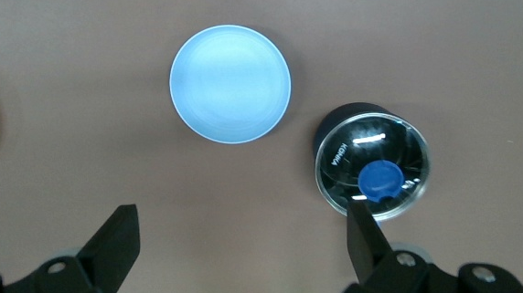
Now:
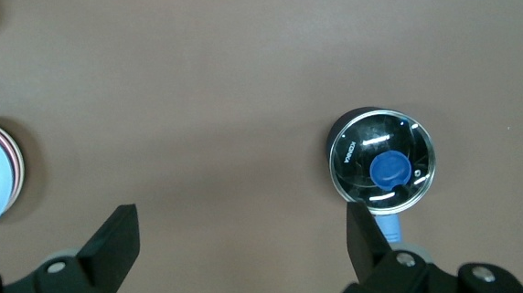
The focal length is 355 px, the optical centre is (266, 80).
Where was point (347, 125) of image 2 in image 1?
[341, 124]
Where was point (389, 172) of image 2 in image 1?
[378, 183]
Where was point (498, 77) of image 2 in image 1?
[510, 86]
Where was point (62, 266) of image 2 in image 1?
on the gripper
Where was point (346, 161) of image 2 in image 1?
[333, 162]
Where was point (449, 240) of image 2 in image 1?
[426, 245]
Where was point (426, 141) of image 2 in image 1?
[421, 148]
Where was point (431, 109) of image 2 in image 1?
[431, 112]
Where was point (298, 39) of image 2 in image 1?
[298, 19]
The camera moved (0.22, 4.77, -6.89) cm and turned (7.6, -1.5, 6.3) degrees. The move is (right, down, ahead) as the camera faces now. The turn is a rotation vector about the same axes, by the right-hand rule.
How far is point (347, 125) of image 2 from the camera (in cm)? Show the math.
In image 1: (341, 124)
Lens distortion: small
With the camera's turn undone = (341, 124) rotated by (-7.6, 1.5, -6.3) degrees = (360, 164)
Parallax in y = 164 − 125 = 39 px
Pixels from centre = 164 − 80 = 84 px
Depth = (focal length × move down − pixels from centre × move ahead) ÷ parallax = (355 × 4.77 − 84 × (-6.89)) ÷ 39 = (1693.35 − (-578.76)) ÷ 39 = 2272.11 ÷ 39 = 58.3 cm
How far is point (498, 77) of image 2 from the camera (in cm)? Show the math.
In image 1: (510, 86)
Lens distortion: small
With the camera's turn undone = (510, 86) rotated by (-7.6, 1.5, -6.3) degrees = (527, 106)
Parallax in x = 527 − 498 = 29 px
Pixels from centre = 527 − 266 = 261 px
Depth = (focal length × move right − pixels from centre × move ahead) ÷ parallax = (355 × 0.22 − 261 × (-6.89)) ÷ 29 = (78.1 − (-1798.29)) ÷ 29 = 1876.39 ÷ 29 = 64.7 cm
